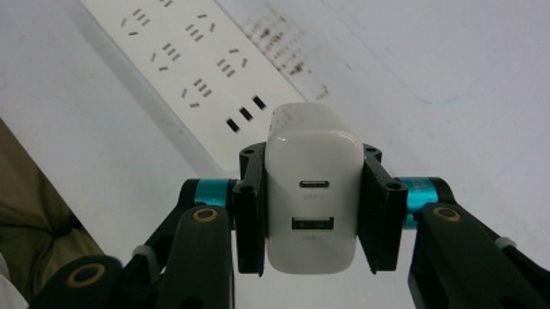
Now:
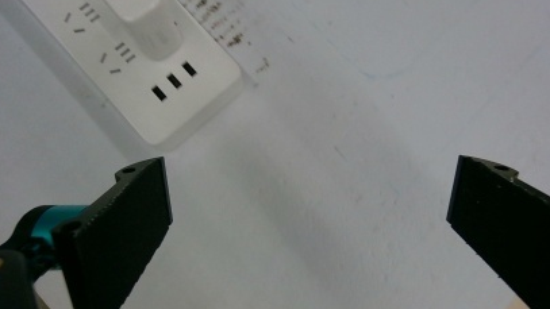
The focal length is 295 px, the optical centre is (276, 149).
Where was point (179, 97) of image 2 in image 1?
[250, 129]
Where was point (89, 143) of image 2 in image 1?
[170, 165]
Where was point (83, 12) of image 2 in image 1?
[165, 52]
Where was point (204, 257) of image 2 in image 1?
[270, 268]
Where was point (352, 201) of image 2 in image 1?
hidden
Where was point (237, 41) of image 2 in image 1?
[298, 69]
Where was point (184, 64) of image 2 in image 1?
[254, 97]
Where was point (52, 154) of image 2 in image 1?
[139, 174]
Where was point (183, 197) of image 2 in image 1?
hidden
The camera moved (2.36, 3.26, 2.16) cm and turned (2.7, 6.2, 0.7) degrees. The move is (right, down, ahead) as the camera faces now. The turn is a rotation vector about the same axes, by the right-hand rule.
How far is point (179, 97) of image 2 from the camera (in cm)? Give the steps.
Same point in image 1: (250, 129)
Lens distortion: small
Without the rotation = (250, 129) rotated by (-2.7, -6.2, -0.7) degrees = (217, 143)
Parallax in y = 143 − 97 = 46 px
Pixels from centre = 143 − 149 = -6 px
Depth = (focal length × move down − pixels from centre × move ahead) ÷ parallax = (295 × 3.26 − (-6) × 2.16) ÷ 46 = (961.7 − (-12.96)) ÷ 46 = 974.66 ÷ 46 = 21.2 cm
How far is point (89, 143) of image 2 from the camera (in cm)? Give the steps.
Same point in image 1: (170, 165)
Lens distortion: small
Without the rotation = (170, 165) rotated by (-2.7, -6.2, -0.7) degrees = (132, 182)
Parallax in x = 132 − 89 = 43 px
Pixels from centre = 132 − 276 = -144 px
Depth = (focal length × move right − pixels from centre × move ahead) ÷ parallax = (295 × 2.36 − (-144) × 2.16) ÷ 43 = (696.2 − (-311.04)) ÷ 43 = 1007.24 ÷ 43 = 23.4 cm
